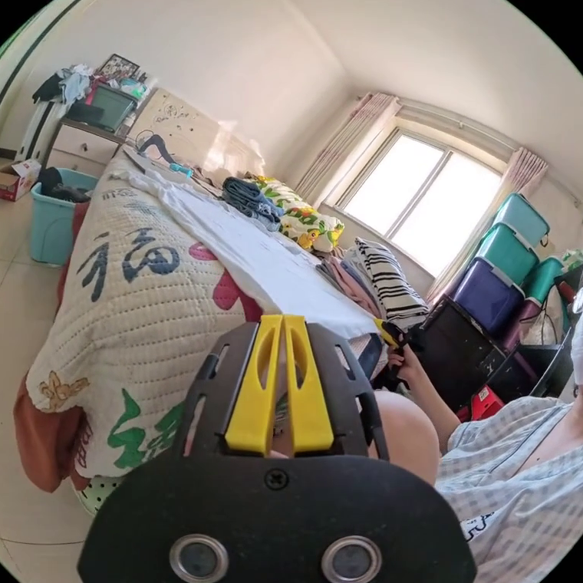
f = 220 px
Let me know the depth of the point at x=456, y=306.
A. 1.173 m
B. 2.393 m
A
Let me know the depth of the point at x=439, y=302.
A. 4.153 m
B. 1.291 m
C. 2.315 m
B
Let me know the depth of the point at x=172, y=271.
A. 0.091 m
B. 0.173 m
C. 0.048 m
B
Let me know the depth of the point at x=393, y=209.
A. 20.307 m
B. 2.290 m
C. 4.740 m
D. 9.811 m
B
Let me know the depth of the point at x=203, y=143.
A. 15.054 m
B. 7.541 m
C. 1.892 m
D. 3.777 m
C
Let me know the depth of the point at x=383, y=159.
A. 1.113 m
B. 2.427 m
B
